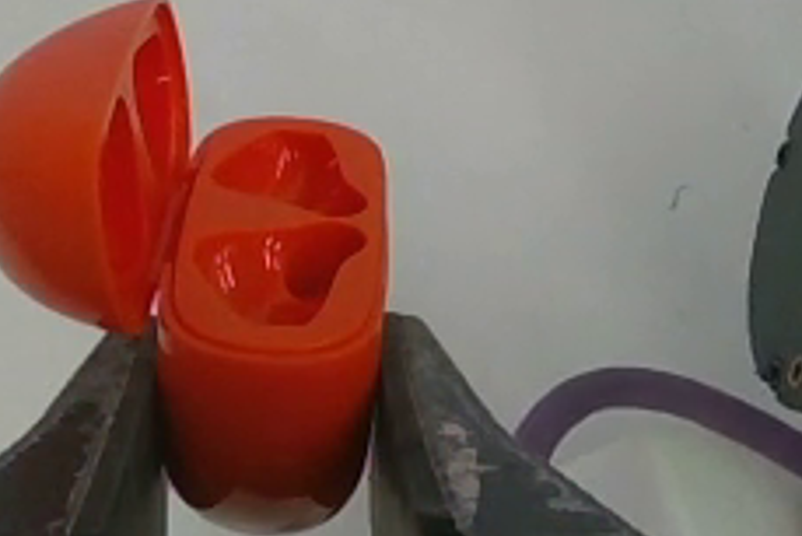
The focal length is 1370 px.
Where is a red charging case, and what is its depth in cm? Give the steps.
Position in the image: (250, 239)
Edge pixels: (53, 34), (366, 430)
Apparent size = √((366 − 53)² + (430 − 34)²) = 505 px
Actual size ≈ 4.7 cm
Distance = focal length × actual size / apparent size = 1370 × 4.7 / 505 = 12.8 cm
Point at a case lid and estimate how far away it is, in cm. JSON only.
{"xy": [78, 138], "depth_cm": 11.8}
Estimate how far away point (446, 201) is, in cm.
40.3
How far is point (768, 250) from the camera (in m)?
0.205
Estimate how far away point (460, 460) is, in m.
0.103
